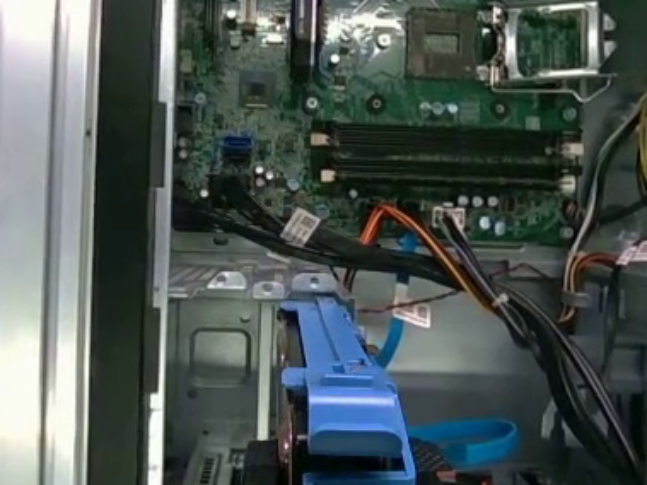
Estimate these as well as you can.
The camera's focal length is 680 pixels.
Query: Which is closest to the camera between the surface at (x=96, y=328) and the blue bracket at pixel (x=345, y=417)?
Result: The blue bracket at pixel (x=345, y=417)
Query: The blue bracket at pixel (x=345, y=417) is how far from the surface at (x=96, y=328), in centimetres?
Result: About 14.5 cm
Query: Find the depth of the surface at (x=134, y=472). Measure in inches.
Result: About 9.8 in
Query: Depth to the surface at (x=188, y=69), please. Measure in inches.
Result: About 15.6 in
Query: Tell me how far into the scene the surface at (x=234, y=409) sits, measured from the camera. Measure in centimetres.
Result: About 42.0 cm
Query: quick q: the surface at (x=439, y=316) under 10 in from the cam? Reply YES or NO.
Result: NO
